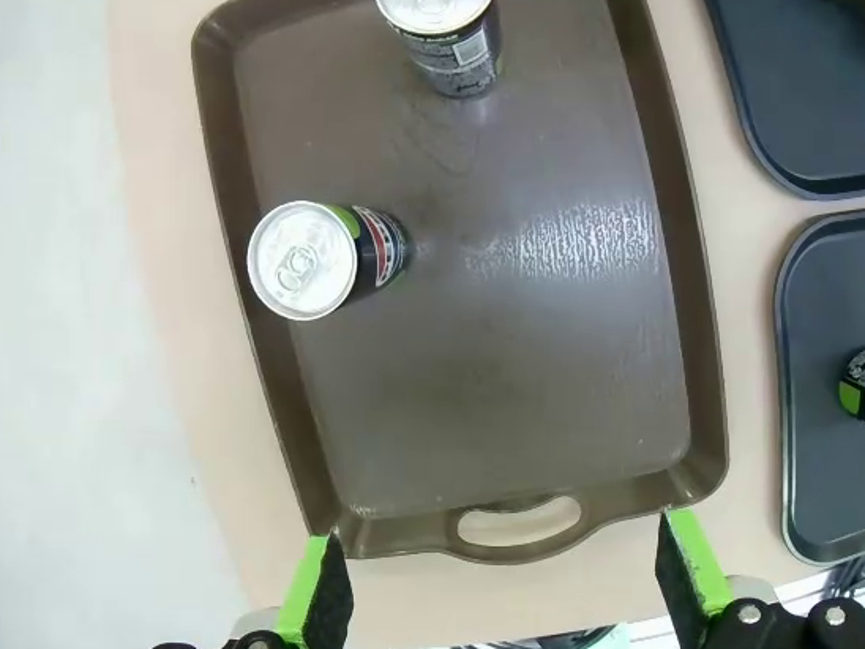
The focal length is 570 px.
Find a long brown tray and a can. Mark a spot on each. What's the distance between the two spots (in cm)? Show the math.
Long brown tray: pixel (535, 365), depth ≈ 36.1 cm
Can: pixel (318, 258), depth ≈ 24.0 cm
Offset in the image plane ≈ 12.0 cm
Depth offset = 36.1 − 24.0 = 12.1 cm
Distance = √(offset in the image plane² + depth offset²) = √(12.0² + 12.1²) = 17.0 cm
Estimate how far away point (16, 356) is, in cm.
40.9
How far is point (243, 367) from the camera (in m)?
0.384
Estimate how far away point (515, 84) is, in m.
0.321
